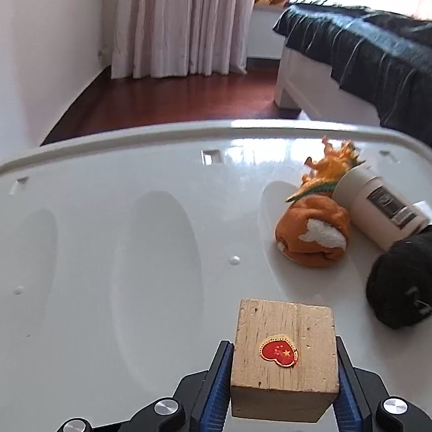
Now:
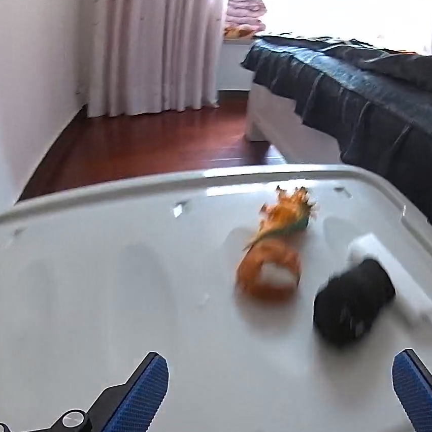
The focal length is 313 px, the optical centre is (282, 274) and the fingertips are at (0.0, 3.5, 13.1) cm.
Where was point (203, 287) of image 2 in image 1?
[233, 244]
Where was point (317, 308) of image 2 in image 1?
[376, 278]
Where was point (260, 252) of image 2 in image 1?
[304, 208]
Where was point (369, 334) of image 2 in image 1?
out of view
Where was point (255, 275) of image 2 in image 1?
[298, 233]
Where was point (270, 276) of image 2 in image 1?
[317, 236]
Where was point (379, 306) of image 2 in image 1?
out of view
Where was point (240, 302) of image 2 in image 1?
[278, 263]
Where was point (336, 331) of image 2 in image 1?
[398, 306]
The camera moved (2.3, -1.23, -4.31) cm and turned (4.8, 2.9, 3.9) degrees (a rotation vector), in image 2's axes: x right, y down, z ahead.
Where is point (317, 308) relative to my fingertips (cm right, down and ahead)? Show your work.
Same point in image 1: (376, 278)
Lens distortion: small
Corrected for the turn = (376, 278) rotated by (-4.8, -2.9, -3.9) degrees = (360, 298)
Shift in x = 360 - 317 = 43 px
Pixels from centre = 360 - 282 = 78 px
Depth = (focal length * move right - pixels from centre * move ahead) / shift = (313 * 2.3 - 78 * (-4.31)) / 43 = (719.9 - (-336.18)) / 43 = 1056.08 / 43 = 24.6 cm
Right of the camera = (x - centre x) * depth / focal length = (317 - 282) * 24.6 / 313 = 2.8 cm
Down from the camera = (y - centre y) * depth / focal length = (308 - 274) * 24.6 / 313 = 2.7 cm
From the fingertips = (right, down, depth) - fingertips = (2.8, 2.7, 24.6) - (0.0, 3.5, 13.1) = (2.8, -0.8, 11.5) cm
Between the fingers? no
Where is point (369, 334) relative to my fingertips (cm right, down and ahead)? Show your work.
Same point in image 1: out of view, so can't triangulate
Depth by eye ≈ 26.6 cm
Right of the camera ≈ 7.7 cm
Down from the camera ≈ 5.4 cm
From the fingertips = (right, down, depth) - fingertips = (7.7, 5.4, 26.6) - (0.0, 3.5, 13.1) = (7.7, 1.9, 13.5) cm
Between the fingers? no
